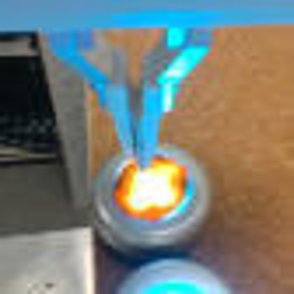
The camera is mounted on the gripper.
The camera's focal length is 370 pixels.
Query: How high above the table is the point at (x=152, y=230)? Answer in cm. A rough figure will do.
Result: 4 centimetres
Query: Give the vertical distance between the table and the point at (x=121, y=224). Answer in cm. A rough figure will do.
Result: 4 centimetres
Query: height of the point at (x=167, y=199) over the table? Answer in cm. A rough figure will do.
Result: 4 centimetres
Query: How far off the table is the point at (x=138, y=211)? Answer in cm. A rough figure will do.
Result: 4 centimetres
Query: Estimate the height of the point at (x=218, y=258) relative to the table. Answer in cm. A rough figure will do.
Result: 0 centimetres
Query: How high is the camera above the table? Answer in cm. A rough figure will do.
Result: 22 centimetres
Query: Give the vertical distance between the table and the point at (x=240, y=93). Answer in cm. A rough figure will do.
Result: 0 centimetres
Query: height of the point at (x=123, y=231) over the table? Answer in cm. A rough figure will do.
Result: 4 centimetres
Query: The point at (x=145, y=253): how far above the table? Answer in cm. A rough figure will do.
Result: 3 centimetres
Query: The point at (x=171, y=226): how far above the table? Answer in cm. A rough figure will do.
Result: 4 centimetres
